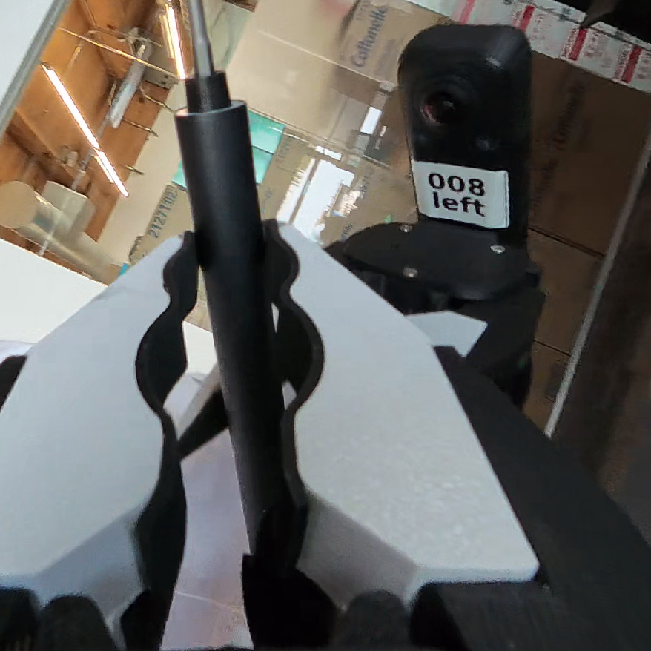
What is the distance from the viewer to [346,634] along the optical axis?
0.061 meters

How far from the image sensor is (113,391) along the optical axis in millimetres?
84

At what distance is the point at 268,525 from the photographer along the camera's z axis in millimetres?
159

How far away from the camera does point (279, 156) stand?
93.48 inches

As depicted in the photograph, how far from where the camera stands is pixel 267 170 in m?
2.360

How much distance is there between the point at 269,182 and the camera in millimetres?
2360

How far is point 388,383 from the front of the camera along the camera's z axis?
9.2 cm

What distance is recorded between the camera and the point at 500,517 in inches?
2.96

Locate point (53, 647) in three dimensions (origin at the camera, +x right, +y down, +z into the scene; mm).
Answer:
(-26, 30, 56)

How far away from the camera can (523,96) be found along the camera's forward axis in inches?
8.43
